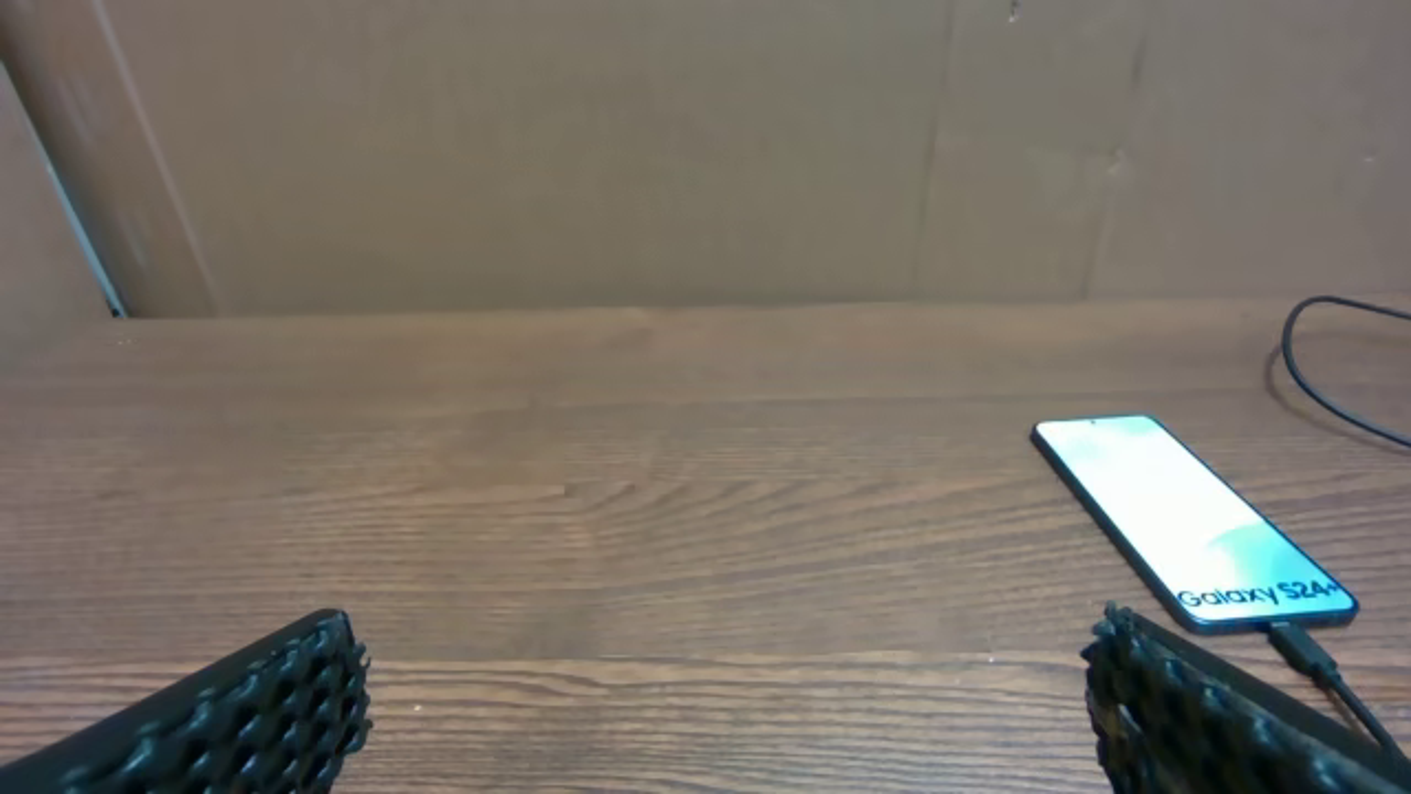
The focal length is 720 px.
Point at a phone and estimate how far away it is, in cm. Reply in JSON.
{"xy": [1237, 581], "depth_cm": 31.6}
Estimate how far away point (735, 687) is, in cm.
28.7
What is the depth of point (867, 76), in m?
0.526
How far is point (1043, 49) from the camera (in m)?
0.513
